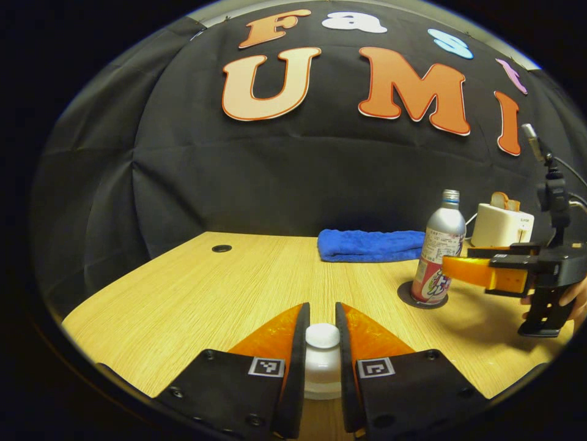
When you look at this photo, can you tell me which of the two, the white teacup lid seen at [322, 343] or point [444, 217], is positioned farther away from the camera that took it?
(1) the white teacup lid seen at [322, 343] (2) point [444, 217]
2
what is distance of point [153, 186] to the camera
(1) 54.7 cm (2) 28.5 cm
1
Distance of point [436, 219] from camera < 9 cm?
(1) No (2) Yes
1
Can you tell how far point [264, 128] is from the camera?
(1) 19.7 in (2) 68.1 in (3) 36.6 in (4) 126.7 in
1
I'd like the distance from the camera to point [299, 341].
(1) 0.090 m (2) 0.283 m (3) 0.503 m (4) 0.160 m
1
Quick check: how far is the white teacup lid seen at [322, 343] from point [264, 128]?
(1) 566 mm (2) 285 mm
1
